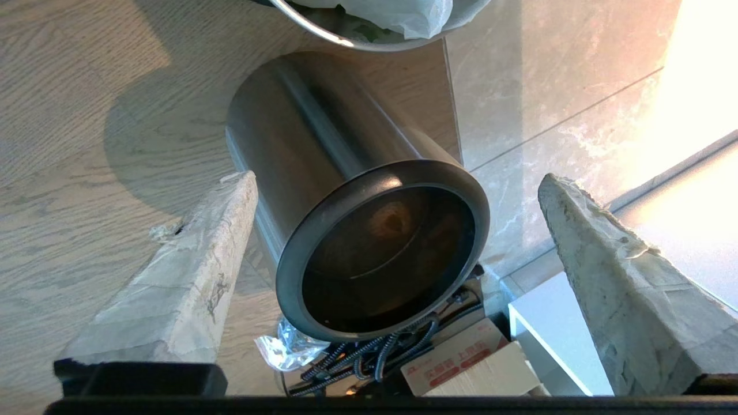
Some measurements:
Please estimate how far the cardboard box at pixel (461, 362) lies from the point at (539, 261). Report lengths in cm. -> Roughly 36.7 centimetres in a straight line.
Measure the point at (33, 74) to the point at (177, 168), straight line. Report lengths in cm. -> About 17.8 centimetres apart.
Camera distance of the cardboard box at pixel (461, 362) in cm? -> I'd say 107.8 centimetres.
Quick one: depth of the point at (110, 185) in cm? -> 50.4 centimetres from the camera.
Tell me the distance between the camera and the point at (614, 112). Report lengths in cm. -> Around 83.6 centimetres.
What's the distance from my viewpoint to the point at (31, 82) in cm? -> About 41.0 centimetres from the camera.
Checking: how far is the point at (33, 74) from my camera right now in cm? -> Around 40.6 centimetres.
